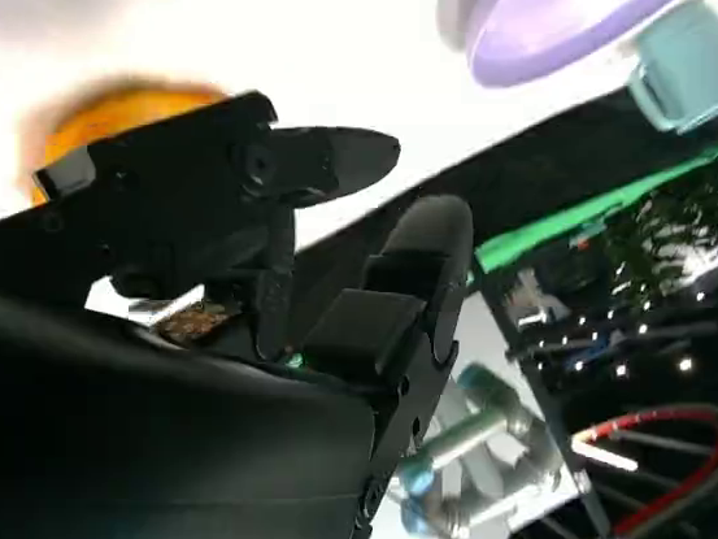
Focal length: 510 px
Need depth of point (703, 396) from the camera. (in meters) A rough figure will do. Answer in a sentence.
Point (703, 396) appears at a camera distance of 4.3 metres.
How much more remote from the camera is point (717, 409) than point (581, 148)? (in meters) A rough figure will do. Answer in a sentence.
The front-to-back separation from point (581, 148) back to point (717, 409) is 3.0 metres.
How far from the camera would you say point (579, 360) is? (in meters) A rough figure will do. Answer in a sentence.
The estimated depth of point (579, 360) from the camera is 5.0 metres.
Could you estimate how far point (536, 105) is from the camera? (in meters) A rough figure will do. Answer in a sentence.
The image puts point (536, 105) at a depth of 0.5 metres.
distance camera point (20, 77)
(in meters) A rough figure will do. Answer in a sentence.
Looking through the camera, point (20, 77) is about 0.2 metres away.
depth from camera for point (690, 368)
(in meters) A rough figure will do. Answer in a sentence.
The camera sees point (690, 368) at a depth of 4.4 metres.
